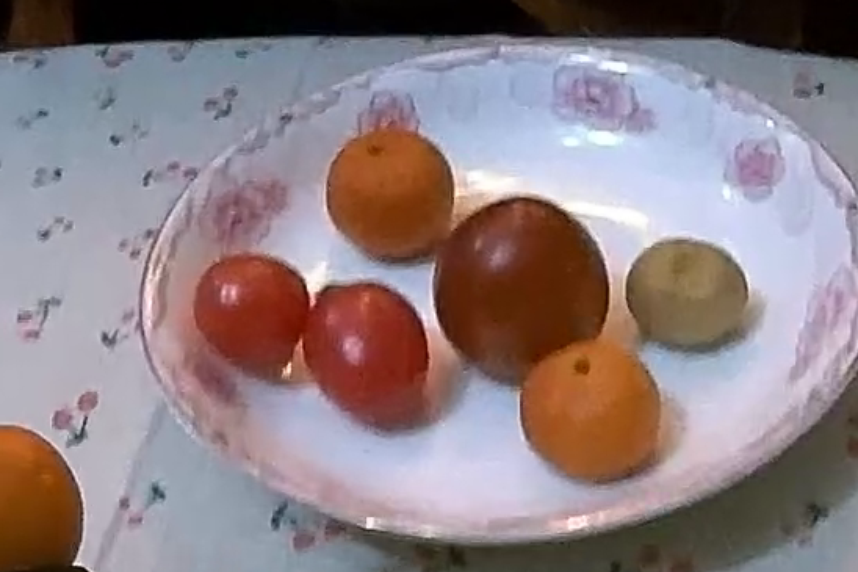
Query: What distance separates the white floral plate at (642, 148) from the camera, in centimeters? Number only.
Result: 32.9
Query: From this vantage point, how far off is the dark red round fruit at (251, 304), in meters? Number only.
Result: 0.275
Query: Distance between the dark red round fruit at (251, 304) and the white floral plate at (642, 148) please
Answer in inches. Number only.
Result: 5.1
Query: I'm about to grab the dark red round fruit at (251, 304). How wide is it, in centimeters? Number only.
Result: 2.8
